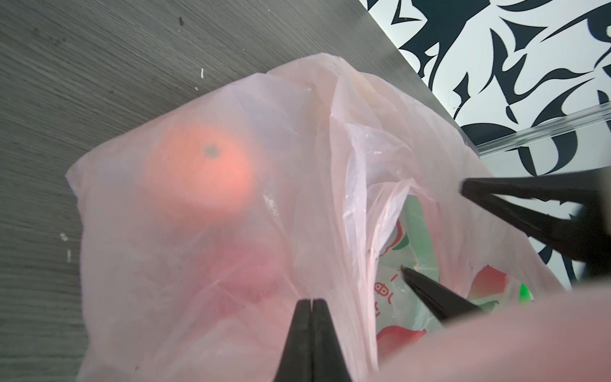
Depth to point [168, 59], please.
It's about 0.204 meters away.
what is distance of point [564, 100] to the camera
Around 0.656 meters.
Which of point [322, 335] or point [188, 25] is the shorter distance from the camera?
Pretty sure it's point [322, 335].
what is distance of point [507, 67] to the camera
I'd say 0.598 meters.
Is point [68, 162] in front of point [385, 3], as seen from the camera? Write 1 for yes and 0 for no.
1
